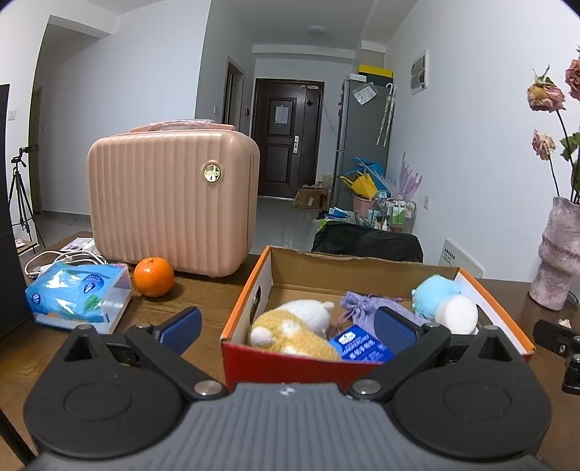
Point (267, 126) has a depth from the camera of 4.40 meters.
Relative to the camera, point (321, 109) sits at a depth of 4.21 meters.
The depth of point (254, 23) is 2.78 meters.
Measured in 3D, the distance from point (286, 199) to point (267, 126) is 1.35 meters.
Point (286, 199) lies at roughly 4.72 meters from the camera.
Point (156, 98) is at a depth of 2.26 meters.
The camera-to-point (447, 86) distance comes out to 1.30 meters.
